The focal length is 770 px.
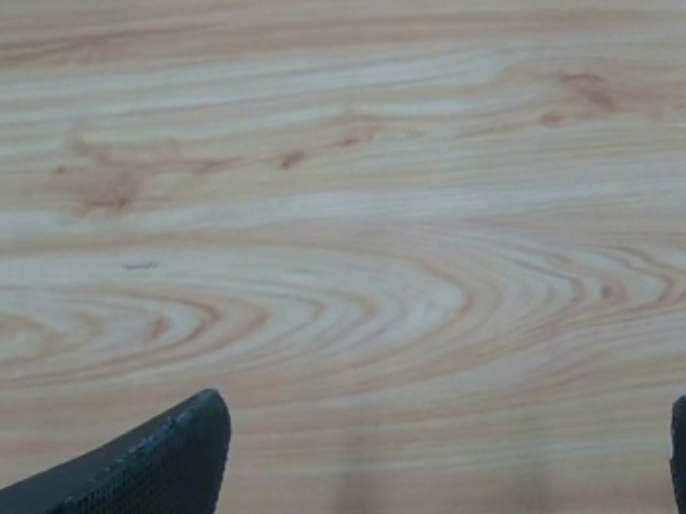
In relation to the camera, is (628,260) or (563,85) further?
(563,85)

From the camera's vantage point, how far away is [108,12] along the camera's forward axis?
1.174ft

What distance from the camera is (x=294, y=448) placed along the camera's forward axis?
0.230m

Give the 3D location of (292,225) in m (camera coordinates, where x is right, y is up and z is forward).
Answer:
(-0.017, 0.011, 0.275)

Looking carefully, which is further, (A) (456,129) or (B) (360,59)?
(B) (360,59)

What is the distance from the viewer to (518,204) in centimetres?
25.8

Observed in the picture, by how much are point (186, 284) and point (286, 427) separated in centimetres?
6.6

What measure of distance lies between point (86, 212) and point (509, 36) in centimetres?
17.4

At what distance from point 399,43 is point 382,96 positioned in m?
0.028

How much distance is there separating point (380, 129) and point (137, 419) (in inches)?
5.22

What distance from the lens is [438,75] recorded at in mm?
298

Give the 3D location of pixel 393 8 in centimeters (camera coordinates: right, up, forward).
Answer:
(2.2, 10.2, 32.2)

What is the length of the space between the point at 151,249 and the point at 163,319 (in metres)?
0.030

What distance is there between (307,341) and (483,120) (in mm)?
105

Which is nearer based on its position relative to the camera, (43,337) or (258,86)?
(43,337)

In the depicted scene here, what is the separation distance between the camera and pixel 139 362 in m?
0.258

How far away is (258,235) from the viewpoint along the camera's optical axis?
275mm

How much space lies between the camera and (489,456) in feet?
0.704

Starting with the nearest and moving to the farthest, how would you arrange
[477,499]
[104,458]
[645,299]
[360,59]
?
1. [104,458]
2. [477,499]
3. [645,299]
4. [360,59]

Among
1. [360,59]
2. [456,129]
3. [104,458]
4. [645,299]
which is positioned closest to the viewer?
[104,458]

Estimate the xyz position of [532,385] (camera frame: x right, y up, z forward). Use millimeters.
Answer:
(57, -39, 223)

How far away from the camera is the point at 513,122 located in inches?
10.93

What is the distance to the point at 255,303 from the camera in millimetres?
260
